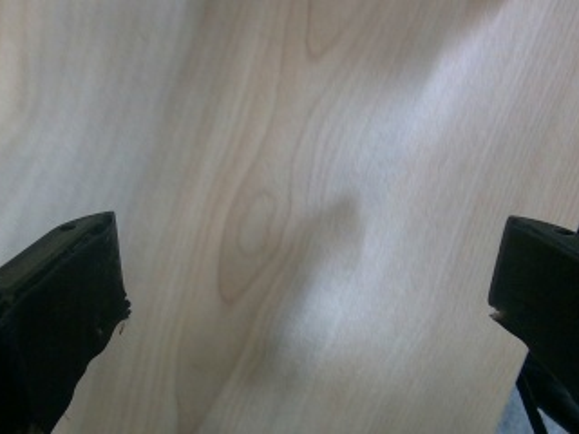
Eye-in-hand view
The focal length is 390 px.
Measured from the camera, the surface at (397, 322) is 15.9 cm away.
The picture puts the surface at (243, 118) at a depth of 14.6 cm.
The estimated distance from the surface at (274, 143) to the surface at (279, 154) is 0.5 cm.
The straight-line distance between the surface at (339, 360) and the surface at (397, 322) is 2.8 cm.
